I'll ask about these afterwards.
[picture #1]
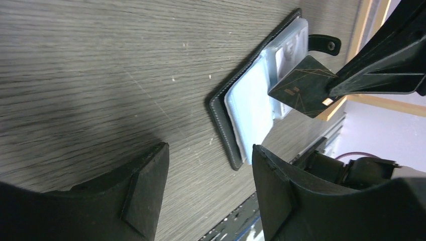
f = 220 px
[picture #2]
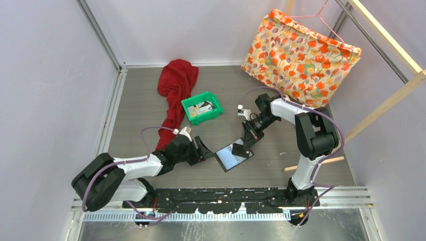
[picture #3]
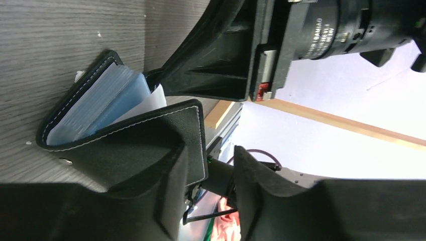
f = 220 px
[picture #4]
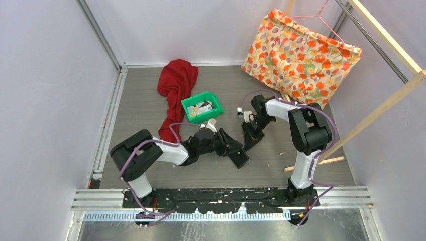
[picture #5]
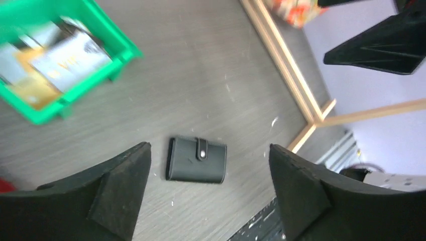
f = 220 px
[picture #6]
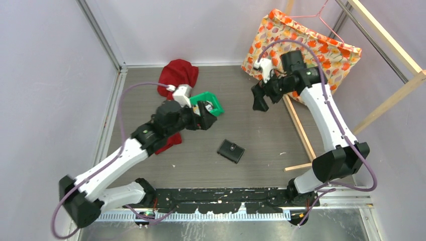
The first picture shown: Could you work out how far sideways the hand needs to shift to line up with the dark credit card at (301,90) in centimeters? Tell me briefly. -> 9.4 centimetres to the right.
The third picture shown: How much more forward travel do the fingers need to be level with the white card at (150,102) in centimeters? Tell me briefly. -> Around 1.8 centimetres forward.
